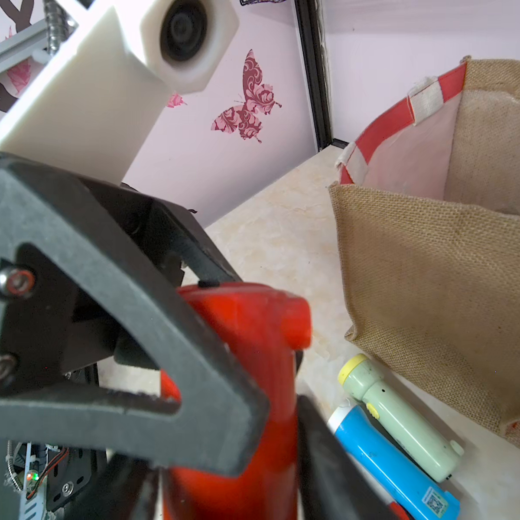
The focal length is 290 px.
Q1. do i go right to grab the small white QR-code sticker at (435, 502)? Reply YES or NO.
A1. YES.

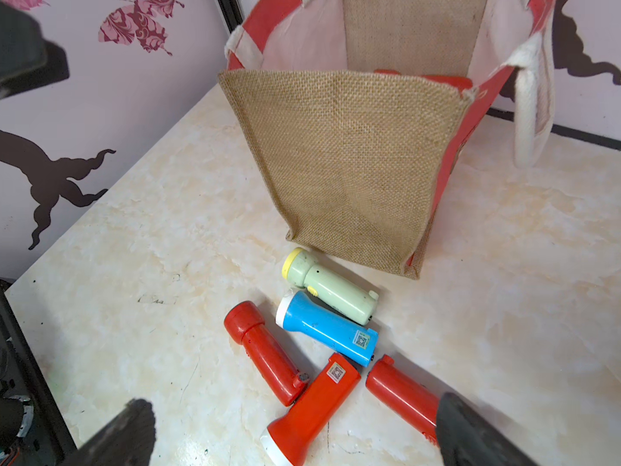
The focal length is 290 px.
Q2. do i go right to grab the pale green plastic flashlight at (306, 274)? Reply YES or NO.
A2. YES.

